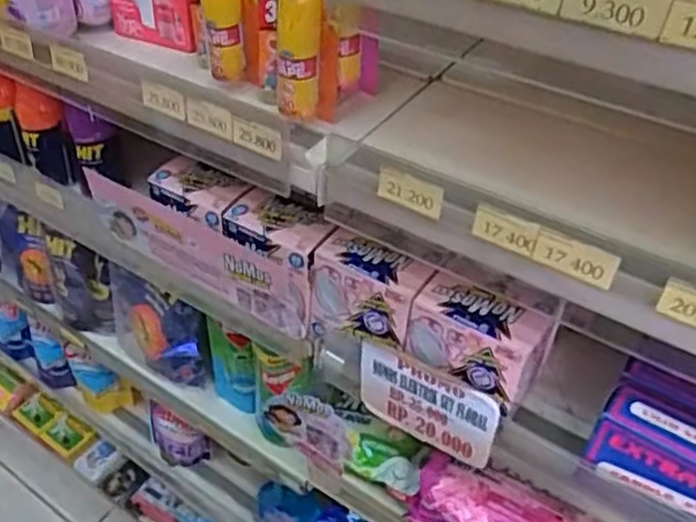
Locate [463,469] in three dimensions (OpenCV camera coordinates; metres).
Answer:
(0.118, 0.223, 0.823)

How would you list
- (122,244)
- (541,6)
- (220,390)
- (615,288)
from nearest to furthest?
(541,6)
(615,288)
(122,244)
(220,390)

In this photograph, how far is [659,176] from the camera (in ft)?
2.609

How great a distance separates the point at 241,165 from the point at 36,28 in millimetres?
278

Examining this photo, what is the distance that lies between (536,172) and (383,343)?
25.0 cm

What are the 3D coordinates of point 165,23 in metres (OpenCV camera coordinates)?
(-0.193, -0.248, 0.761)

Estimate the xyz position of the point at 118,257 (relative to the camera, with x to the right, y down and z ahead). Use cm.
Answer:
(-28.7, -0.4, 89.7)

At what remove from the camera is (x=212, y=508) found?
121.2 centimetres

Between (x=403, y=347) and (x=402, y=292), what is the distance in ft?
0.182

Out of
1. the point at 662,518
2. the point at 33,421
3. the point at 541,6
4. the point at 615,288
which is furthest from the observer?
the point at 33,421

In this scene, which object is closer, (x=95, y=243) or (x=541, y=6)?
(x=541, y=6)

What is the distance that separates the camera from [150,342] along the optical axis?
973 millimetres

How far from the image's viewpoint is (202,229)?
746 millimetres

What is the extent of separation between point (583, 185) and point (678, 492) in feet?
1.087

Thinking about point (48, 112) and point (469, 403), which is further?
point (48, 112)

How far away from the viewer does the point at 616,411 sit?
0.601 m

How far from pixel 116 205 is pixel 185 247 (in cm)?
10.4

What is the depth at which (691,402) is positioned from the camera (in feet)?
2.020

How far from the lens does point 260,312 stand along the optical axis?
770mm

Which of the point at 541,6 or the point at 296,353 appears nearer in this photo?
the point at 541,6

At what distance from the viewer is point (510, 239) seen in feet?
1.757

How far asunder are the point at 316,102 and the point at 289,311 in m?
0.209

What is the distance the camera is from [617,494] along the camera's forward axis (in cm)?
63.6
